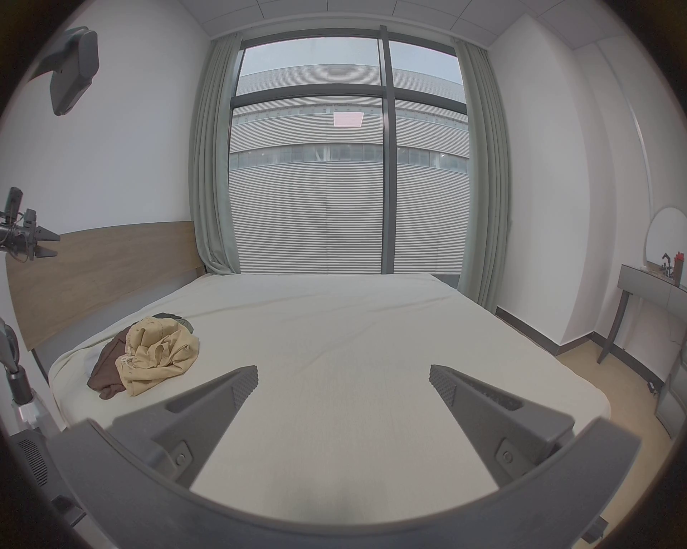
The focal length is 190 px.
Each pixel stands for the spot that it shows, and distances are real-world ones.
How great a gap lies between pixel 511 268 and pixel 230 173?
2603 mm

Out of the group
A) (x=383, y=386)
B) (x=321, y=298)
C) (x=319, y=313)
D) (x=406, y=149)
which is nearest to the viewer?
(x=383, y=386)

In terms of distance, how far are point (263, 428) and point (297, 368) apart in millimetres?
197

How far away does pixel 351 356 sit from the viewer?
0.547m

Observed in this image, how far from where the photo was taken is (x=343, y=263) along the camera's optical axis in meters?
1.610

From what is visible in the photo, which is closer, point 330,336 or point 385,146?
point 330,336

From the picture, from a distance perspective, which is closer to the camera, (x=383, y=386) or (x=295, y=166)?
(x=383, y=386)

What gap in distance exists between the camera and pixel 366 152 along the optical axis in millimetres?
1380

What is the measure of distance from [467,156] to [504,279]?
1164 mm

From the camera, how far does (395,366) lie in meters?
0.495

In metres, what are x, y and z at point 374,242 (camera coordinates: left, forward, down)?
(-0.274, 1.579, -0.286)

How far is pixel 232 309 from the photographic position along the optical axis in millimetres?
818

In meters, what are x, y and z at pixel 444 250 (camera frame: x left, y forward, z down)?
(-0.896, 1.494, -0.215)

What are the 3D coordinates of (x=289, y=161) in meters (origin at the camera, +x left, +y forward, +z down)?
(0.440, 1.359, -0.940)

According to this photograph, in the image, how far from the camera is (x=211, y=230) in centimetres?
128.1

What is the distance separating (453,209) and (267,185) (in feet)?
5.241

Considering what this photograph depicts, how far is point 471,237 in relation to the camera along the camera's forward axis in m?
1.330

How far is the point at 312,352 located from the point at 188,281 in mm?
1297

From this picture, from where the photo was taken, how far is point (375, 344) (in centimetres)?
60.5

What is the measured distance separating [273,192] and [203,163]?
64.9 cm

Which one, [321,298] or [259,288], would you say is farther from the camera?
[259,288]

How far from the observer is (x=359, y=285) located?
1.208 metres

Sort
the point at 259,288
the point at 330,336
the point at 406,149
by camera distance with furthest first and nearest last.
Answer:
the point at 406,149
the point at 259,288
the point at 330,336
